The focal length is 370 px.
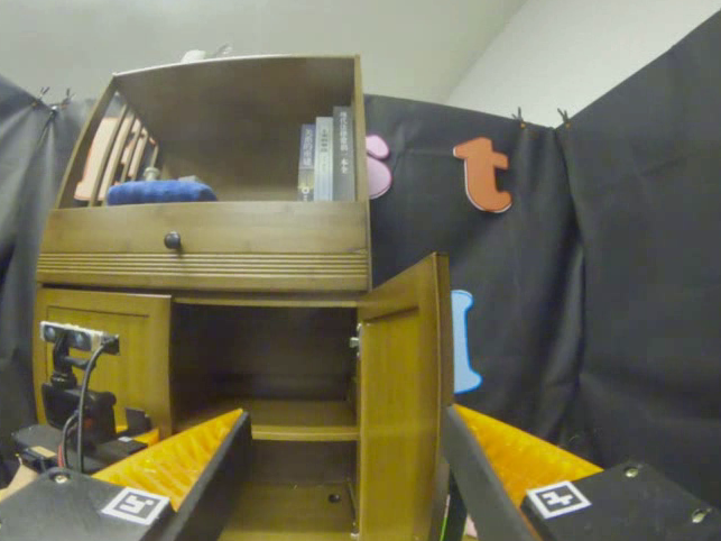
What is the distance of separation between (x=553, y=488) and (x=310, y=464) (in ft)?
2.660

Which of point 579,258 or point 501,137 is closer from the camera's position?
point 579,258

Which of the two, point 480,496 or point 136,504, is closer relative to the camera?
point 136,504

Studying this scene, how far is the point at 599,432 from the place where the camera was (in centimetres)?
67.6

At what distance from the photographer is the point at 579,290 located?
0.869 meters

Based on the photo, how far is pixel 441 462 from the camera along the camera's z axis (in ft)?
0.613

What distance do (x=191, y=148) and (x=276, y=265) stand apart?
0.659 m

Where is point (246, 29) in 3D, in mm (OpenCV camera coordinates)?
(-659, -1619, 1602)

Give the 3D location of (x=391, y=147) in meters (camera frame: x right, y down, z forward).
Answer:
(0.094, -0.402, 0.982)

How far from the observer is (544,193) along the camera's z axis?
984 mm

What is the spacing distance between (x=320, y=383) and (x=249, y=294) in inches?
15.78

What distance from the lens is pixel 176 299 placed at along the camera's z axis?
43.0 centimetres

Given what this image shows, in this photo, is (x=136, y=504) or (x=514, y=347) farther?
(x=514, y=347)

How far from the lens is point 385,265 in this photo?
0.874 m

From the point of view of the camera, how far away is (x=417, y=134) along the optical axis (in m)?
1.011

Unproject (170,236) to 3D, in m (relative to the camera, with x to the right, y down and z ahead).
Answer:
(-0.249, -0.051, 0.425)

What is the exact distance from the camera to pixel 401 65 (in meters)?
2.072

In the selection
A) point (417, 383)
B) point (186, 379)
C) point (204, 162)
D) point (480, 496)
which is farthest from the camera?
point (204, 162)

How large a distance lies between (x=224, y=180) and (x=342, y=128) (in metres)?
0.371

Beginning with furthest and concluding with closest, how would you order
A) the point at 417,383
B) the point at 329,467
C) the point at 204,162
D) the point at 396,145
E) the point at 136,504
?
the point at 396,145 → the point at 204,162 → the point at 329,467 → the point at 417,383 → the point at 136,504

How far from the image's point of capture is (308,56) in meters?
0.604

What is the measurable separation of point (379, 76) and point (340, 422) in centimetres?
245.0

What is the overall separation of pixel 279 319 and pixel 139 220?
0.409 m
